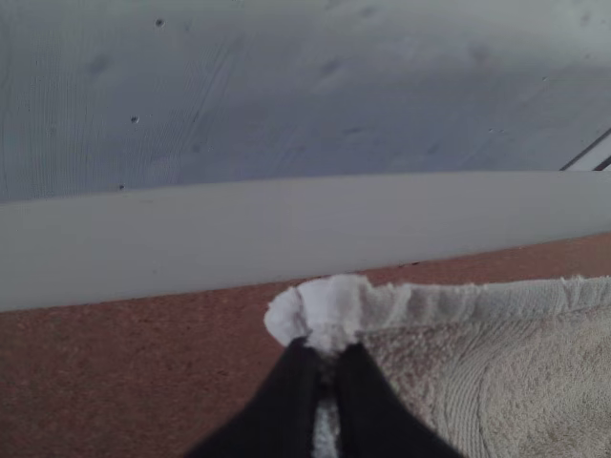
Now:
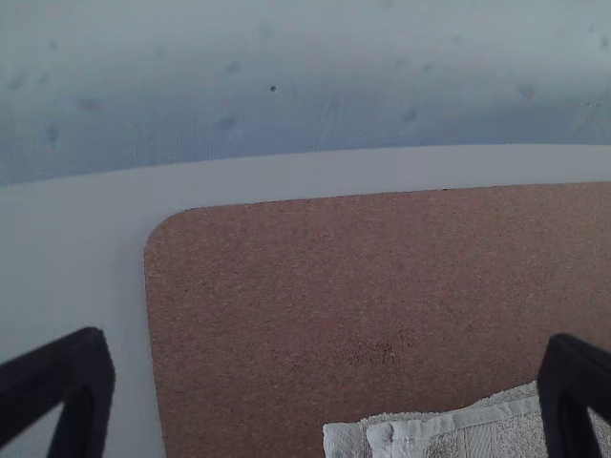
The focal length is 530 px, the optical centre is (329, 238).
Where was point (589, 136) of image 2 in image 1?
[531, 113]
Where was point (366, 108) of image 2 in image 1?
[275, 55]
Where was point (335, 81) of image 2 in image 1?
[242, 20]
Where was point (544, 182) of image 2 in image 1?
[540, 242]
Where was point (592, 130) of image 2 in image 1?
[536, 107]
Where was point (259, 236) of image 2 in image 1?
[109, 376]
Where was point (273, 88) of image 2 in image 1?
[160, 22]
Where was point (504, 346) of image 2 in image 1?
out of view
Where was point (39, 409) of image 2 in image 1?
on the gripper
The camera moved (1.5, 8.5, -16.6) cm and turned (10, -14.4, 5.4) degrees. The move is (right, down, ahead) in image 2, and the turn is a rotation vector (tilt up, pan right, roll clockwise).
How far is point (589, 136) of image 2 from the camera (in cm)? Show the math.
Same point in image 1: (531, 113)
Lens distortion: too large to triangulate
Depth ≈ 91.8 cm
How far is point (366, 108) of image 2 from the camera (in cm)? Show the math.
Same point in image 1: (275, 55)
Lens distortion: too large to triangulate
Depth ≈ 73.8 cm
